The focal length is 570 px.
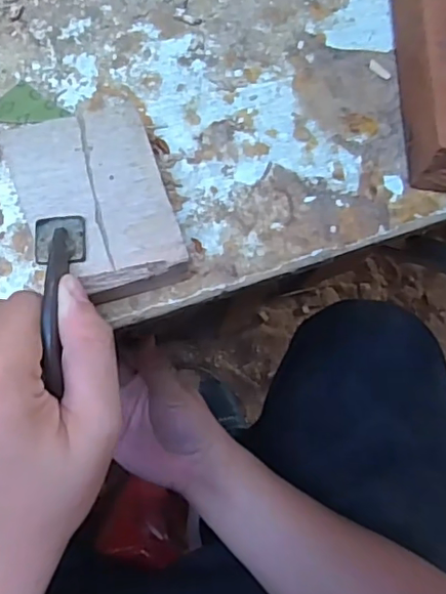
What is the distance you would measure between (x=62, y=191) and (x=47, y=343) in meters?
0.082

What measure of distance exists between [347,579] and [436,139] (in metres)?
0.296

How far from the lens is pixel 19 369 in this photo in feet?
0.660

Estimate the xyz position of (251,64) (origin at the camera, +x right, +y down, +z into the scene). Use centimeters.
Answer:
(1.7, -14.1, 33.5)

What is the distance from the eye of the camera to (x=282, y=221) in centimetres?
31.0

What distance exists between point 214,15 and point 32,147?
5.96 inches

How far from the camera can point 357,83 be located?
337 millimetres

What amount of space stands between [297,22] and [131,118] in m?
0.140

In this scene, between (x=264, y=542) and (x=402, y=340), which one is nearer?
(x=264, y=542)

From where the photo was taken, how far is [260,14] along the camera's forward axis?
1.128 ft

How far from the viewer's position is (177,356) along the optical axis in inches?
40.90

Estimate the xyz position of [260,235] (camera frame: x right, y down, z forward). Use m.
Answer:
(0.020, -0.034, 0.307)

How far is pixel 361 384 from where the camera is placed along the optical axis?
538mm

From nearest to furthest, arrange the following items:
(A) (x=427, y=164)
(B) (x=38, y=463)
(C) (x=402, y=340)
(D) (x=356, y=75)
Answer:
(B) (x=38, y=463) → (A) (x=427, y=164) → (D) (x=356, y=75) → (C) (x=402, y=340)

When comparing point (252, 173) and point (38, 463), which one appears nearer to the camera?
point (38, 463)

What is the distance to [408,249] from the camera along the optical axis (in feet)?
2.325

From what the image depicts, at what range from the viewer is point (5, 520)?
0.205 metres

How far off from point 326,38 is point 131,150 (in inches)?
6.14

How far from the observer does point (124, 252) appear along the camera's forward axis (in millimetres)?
262

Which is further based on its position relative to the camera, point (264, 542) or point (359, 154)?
point (264, 542)

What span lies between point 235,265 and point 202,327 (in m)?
0.571

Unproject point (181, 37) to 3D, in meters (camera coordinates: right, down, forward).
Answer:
(-0.025, -0.158, 0.335)

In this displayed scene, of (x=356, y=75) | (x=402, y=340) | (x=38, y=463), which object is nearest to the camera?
(x=38, y=463)
